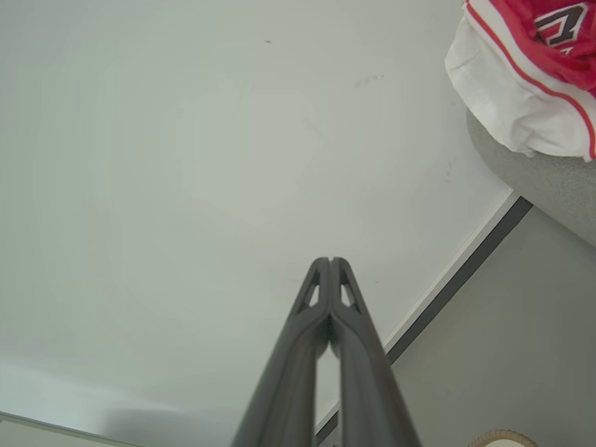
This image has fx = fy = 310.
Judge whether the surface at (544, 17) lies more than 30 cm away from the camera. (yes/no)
no

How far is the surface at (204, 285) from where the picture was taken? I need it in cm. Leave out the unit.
70.9

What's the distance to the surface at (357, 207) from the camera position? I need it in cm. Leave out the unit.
60.0

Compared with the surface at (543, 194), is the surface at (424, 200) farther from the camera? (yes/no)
yes

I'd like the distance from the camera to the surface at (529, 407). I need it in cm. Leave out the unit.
42.6

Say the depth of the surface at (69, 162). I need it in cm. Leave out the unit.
59.2

